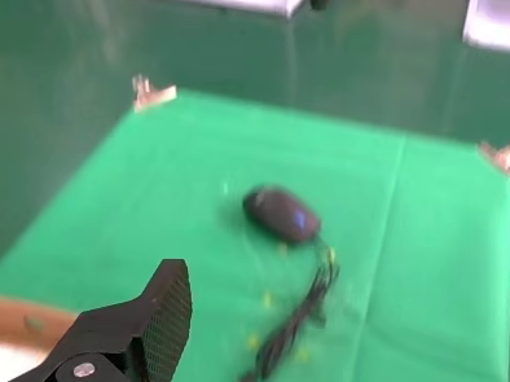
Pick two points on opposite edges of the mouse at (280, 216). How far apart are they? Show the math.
Physical span ≈ 5.1 cm
Opposite edges: (270, 233), (294, 195)
Apparent span = √((294 − 270)² + (233 − 195)²) = 45 px
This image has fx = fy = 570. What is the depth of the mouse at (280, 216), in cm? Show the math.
Depth = focal length × physical span ÷ apparent span = 570 × 5.1 ÷ 45 = 64.6 cm
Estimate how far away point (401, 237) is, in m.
0.678
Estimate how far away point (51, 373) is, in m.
0.108
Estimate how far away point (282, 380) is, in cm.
55.0
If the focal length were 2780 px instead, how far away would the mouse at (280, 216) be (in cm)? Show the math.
Depth = focal length × physical span ÷ apparent span = 2780 × 5.1 ÷ 45 = 315.1 cm
